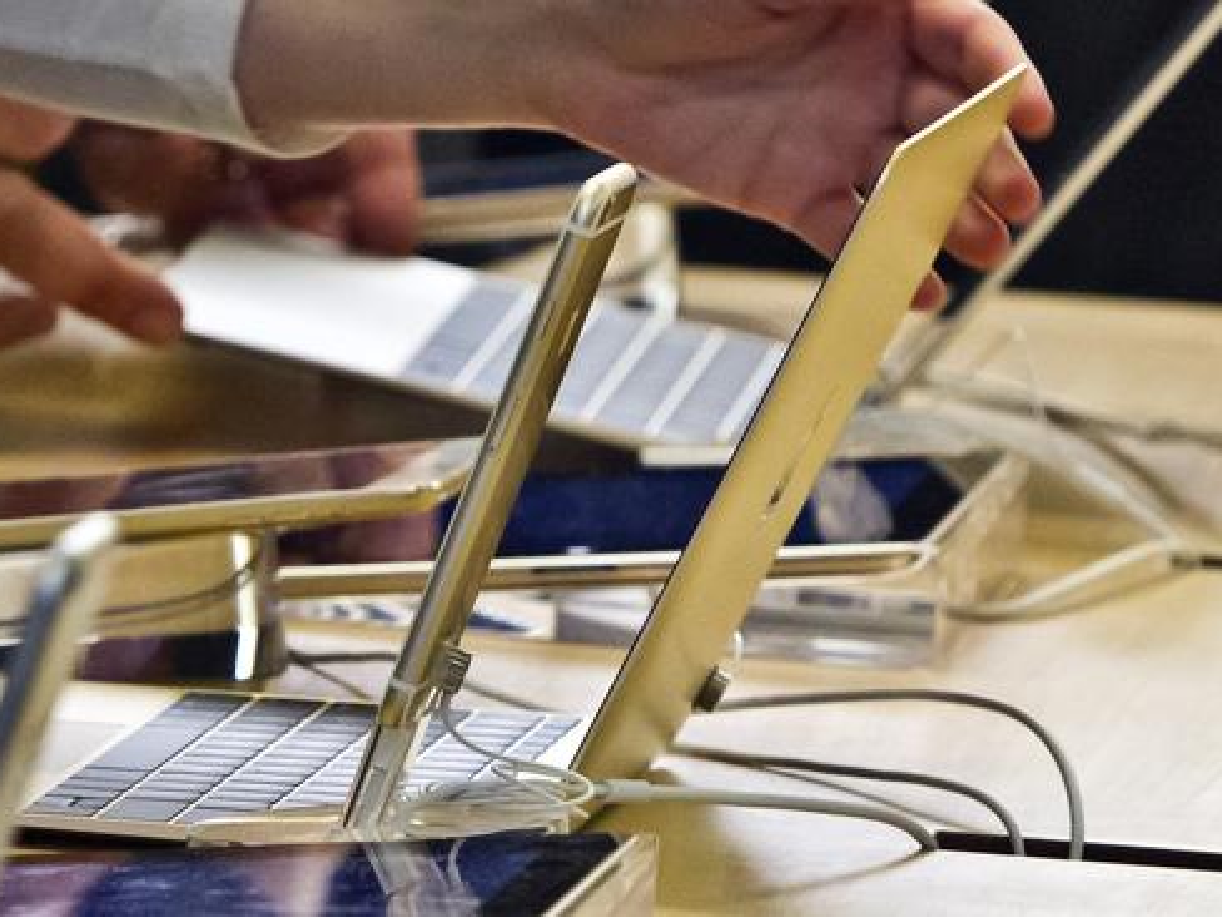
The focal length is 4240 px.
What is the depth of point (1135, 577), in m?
1.248
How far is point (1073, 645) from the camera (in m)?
1.170
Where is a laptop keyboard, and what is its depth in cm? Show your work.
Pixel: (269, 757)
Opposite edges: (33, 803), (574, 722)
Apparent size = sqrt((574 - 33)**2 + (803 - 722)**2) = 547 px
True size ~ 12.9 cm
Depth = focal length * true size / apparent size = 4240 * 12.9 / 547 = 100.0 cm
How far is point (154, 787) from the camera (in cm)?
98.3
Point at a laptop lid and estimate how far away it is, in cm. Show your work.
Pixel: (792, 434)
Opposite edges: (607, 775), (1017, 68)
Apparent size = sqrt((1017 - 607)**2 + (775 - 68)**2) = 817 px
True size ~ 18.7 cm
Depth = focal length * true size / apparent size = 4240 * 18.7 / 817 = 97.0 cm
